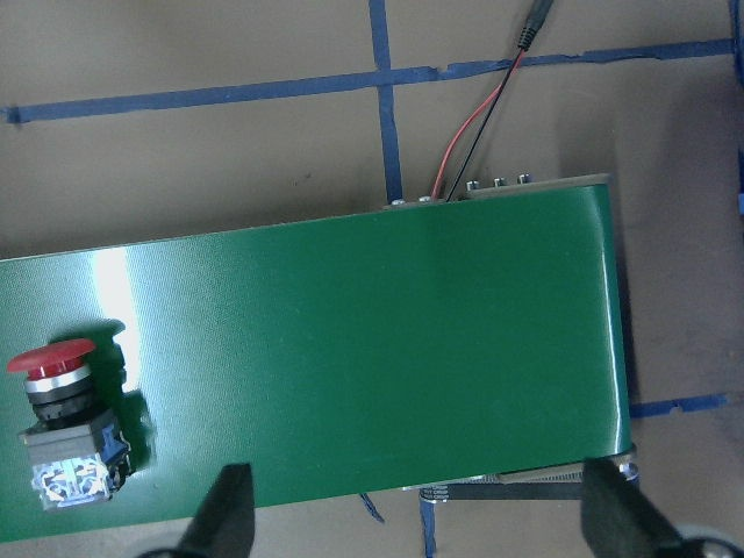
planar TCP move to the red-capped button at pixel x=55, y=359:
left: 17.0 cm, then up: 0.6 cm
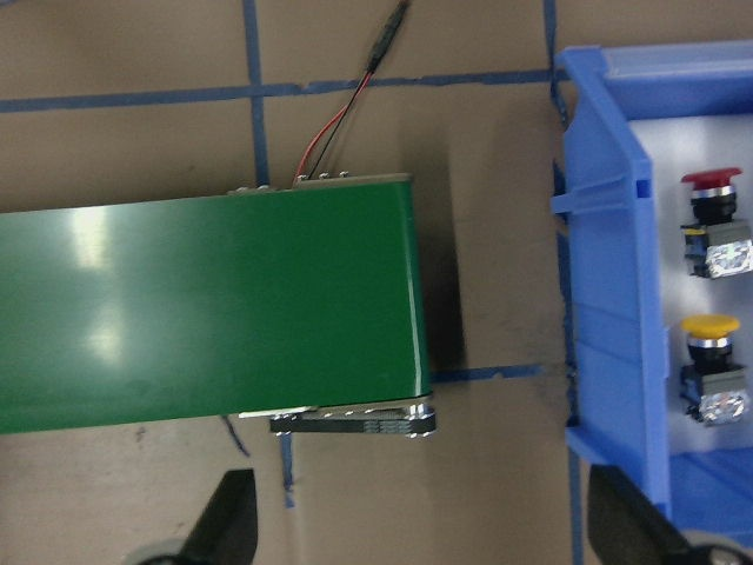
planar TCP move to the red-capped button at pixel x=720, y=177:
right: 22.9 cm, then up: 10.7 cm
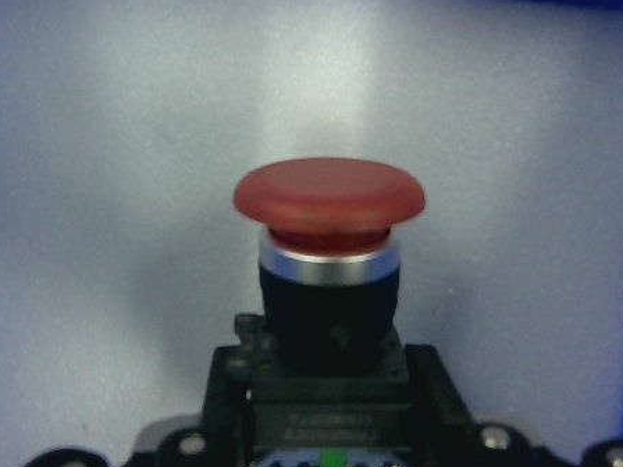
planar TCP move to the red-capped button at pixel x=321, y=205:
left: 0.3 cm, then up: 5.0 cm
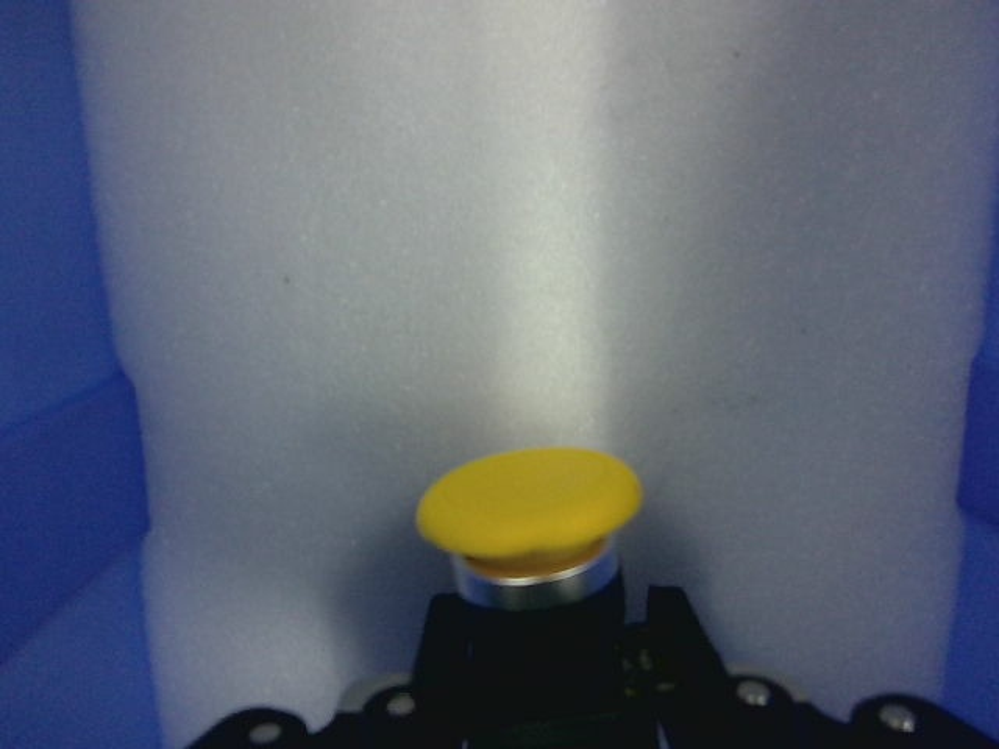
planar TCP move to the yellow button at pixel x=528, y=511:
left: 0.7 cm, then up: 3.7 cm
